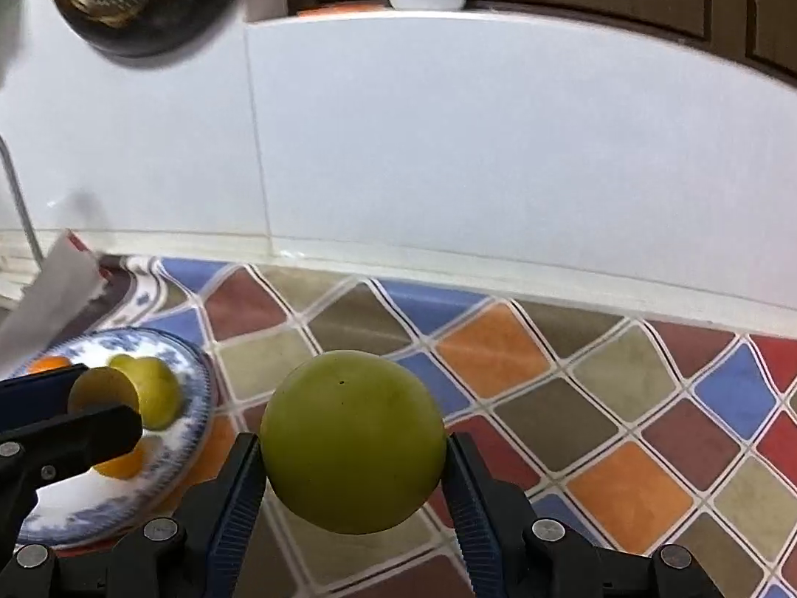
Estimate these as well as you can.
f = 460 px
Question: how wide the large green fruit at 355,441 is?
Answer: 4.7 centimeters

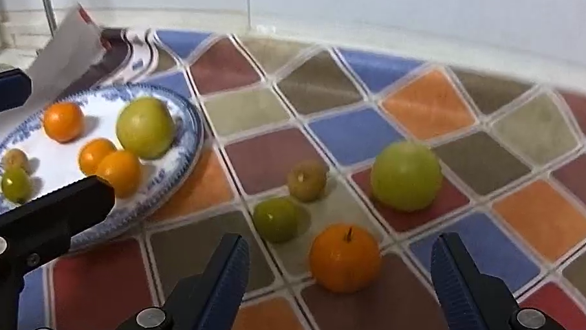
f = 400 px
Question: how wide the small brownish fruit at 307,181 is?
Answer: 2.8 centimeters

